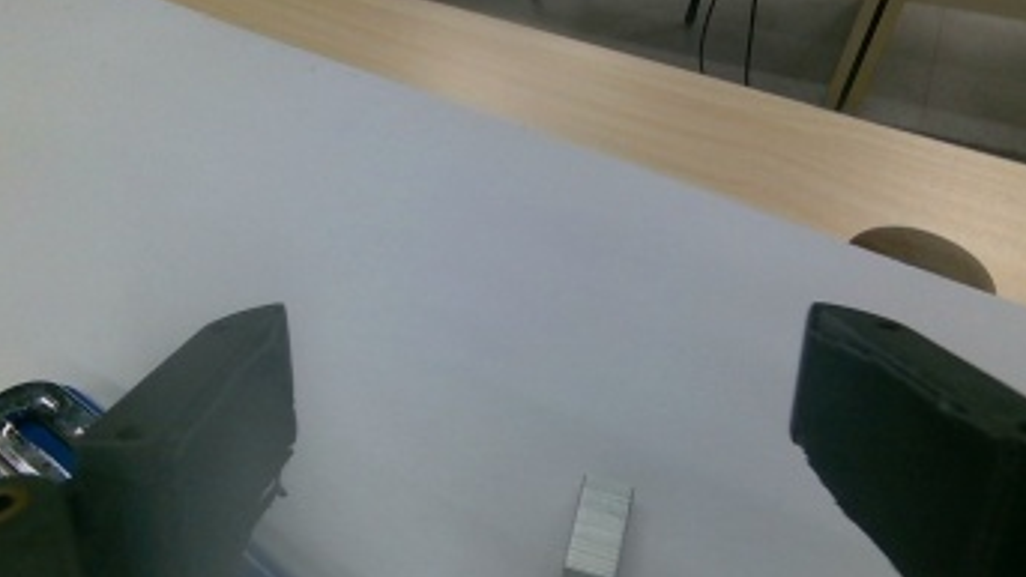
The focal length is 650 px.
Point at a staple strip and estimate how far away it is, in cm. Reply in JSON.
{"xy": [599, 530], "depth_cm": 15.5}
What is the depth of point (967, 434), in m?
0.07
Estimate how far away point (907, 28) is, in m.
1.25
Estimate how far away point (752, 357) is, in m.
0.19
